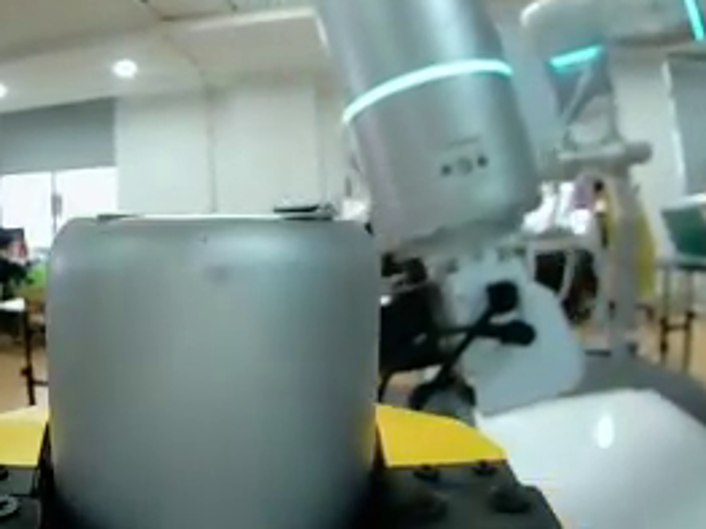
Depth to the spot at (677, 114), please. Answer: 4.65 m
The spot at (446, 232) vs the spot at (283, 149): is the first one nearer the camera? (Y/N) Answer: Y
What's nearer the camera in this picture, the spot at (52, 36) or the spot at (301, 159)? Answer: The spot at (52, 36)
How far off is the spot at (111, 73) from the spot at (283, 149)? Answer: 1.67 m
